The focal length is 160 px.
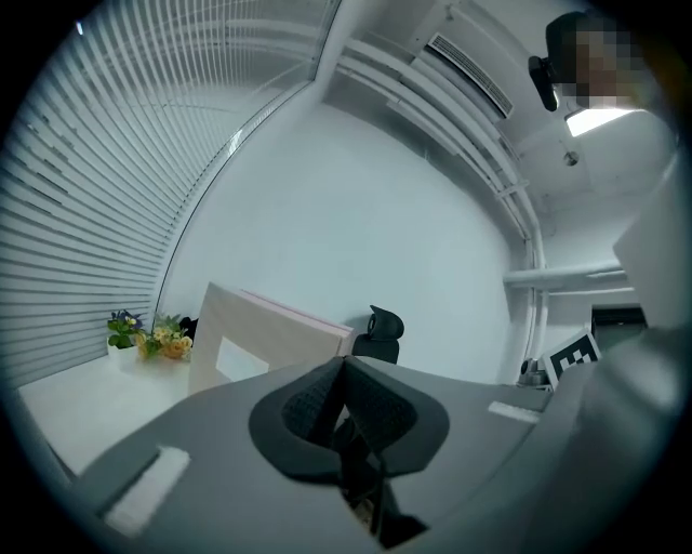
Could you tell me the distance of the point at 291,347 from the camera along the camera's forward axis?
18.5cm

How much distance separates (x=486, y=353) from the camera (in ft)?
4.611

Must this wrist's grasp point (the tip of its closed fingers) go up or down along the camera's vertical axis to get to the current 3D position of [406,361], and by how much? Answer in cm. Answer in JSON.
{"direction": "down", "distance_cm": 54.8}

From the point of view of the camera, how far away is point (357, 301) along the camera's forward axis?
95.2cm

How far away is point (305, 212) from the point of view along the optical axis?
892 millimetres

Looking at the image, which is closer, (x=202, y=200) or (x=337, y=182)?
(x=202, y=200)

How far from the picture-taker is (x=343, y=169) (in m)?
1.011

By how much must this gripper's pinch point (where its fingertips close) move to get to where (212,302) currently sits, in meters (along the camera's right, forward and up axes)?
(-0.225, 0.107, 0.009)

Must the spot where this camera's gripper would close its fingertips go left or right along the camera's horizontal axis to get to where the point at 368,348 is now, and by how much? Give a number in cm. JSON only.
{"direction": "right", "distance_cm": 8.8}

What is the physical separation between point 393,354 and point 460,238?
1.249m

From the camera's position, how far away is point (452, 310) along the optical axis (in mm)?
1227

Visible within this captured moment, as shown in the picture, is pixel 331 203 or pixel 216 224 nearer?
pixel 216 224

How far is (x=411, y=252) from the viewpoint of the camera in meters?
1.128

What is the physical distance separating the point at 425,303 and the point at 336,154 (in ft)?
4.125

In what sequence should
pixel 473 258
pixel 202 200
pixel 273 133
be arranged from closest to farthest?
1. pixel 202 200
2. pixel 273 133
3. pixel 473 258

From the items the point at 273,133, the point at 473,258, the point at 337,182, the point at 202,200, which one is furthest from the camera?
the point at 473,258

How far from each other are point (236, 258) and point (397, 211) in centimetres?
108.3

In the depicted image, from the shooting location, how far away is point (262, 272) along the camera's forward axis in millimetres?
785

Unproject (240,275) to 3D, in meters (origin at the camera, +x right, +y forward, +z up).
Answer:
(-0.542, 0.744, -0.003)

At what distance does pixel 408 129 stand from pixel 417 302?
1798mm

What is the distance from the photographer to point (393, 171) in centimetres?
116.8

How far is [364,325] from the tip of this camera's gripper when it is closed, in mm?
886

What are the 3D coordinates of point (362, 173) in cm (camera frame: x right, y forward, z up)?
(11.1, 106.2, 72.9)

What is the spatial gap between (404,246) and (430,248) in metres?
0.267

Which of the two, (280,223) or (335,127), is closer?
(280,223)

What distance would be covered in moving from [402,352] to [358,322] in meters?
0.395

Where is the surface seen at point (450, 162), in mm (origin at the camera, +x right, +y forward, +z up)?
(1230, 1531, 1340)
